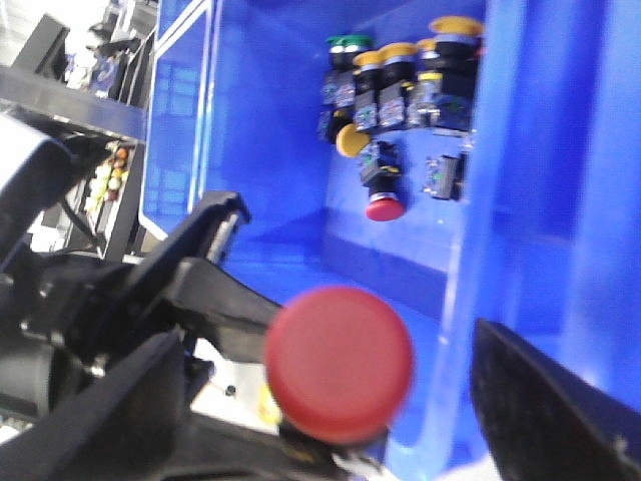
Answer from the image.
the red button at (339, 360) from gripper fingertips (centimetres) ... 0.4
